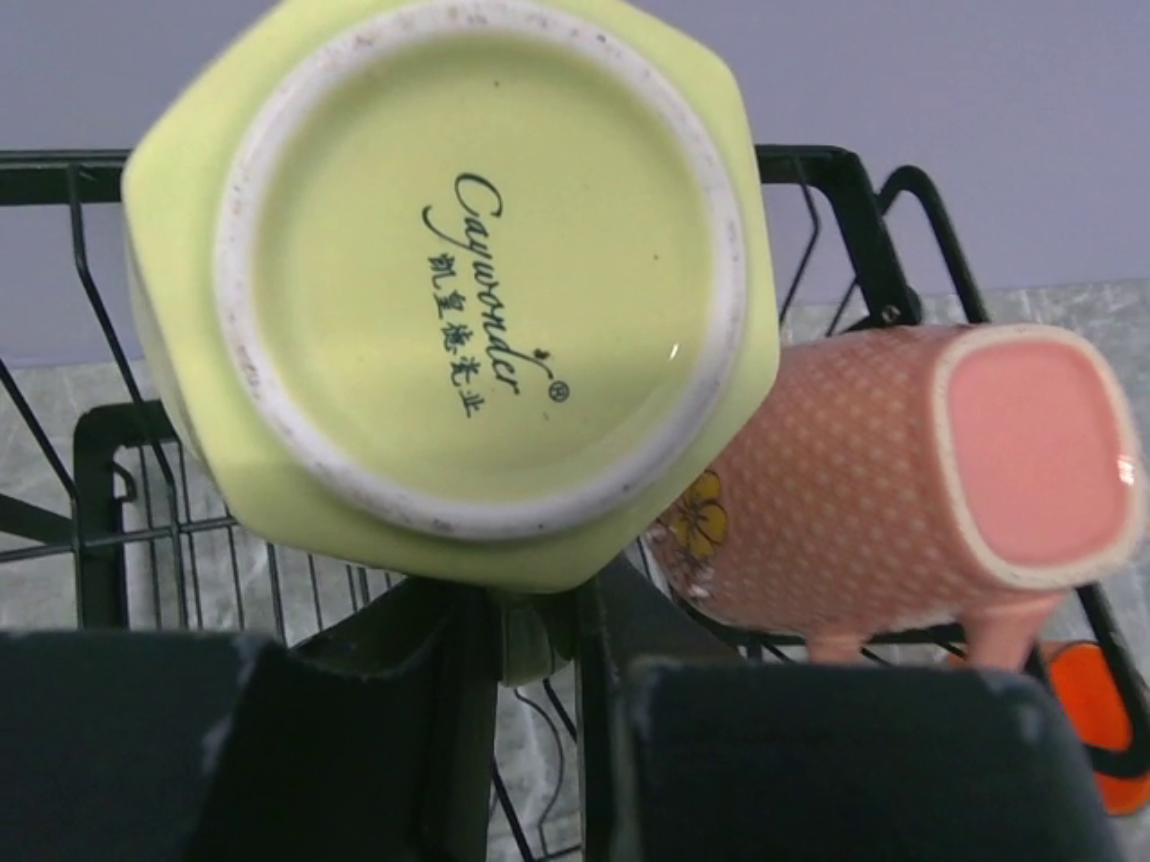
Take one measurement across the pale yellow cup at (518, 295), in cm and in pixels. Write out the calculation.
Real size ≈ 7.5 cm
Edges: (133, 295), (773, 295)
Apparent size = 773 - 133 = 640 px
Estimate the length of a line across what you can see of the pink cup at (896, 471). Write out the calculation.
Real size ≈ 6.4 cm
Edges: (896, 329), (896, 629)
Apparent size = 629 - 329 = 300 px
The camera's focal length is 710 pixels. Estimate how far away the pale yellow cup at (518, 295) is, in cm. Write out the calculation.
Depth = focal length * real size / apparent size = 710 * 7.5 / 640 = 8.3 cm
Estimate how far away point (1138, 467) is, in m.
0.133
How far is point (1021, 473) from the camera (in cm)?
12.6
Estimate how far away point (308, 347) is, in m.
0.077
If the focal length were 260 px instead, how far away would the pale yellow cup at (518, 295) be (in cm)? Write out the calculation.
Depth = focal length * real size / apparent size = 260 * 7.5 / 640 = 3.0 cm
